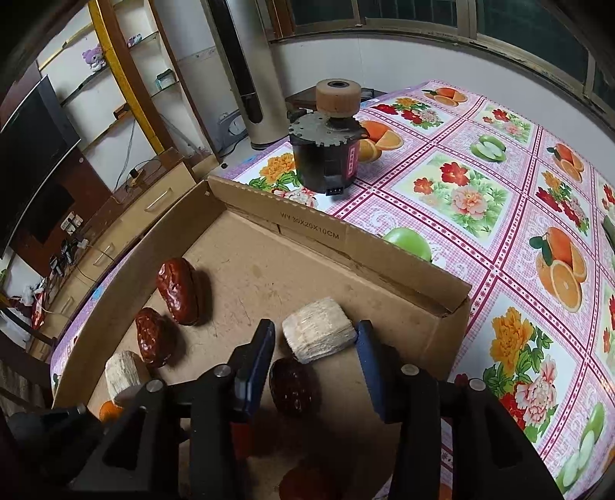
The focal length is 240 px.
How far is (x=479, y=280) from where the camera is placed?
5.31 inches

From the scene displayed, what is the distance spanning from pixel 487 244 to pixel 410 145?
145 millimetres

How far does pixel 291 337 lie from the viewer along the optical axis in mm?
112

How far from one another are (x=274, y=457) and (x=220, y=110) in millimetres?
2131

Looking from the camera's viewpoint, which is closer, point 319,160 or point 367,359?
point 367,359

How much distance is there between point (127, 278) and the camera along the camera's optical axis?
144mm

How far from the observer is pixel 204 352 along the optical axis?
0.436ft

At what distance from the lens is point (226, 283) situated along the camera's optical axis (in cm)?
15.8

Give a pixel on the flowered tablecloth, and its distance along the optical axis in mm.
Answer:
(461,192), 178 mm

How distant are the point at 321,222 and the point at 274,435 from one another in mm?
122

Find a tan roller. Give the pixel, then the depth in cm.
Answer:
(338, 100), 13.4 cm

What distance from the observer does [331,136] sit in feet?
0.52

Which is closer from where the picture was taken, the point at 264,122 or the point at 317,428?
the point at 317,428

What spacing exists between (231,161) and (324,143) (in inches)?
73.65

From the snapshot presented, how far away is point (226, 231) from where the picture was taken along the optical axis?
184mm

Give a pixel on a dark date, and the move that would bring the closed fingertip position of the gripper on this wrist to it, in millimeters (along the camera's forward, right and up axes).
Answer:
[294, 387], offset (-27, -10, -22)

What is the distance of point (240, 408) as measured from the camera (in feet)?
0.21

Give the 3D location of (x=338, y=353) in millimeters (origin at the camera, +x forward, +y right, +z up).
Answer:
(124, 13, -49)

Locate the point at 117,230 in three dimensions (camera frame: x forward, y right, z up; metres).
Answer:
(1.174, -1.325, 0.227)

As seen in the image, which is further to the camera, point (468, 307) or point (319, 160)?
point (319, 160)
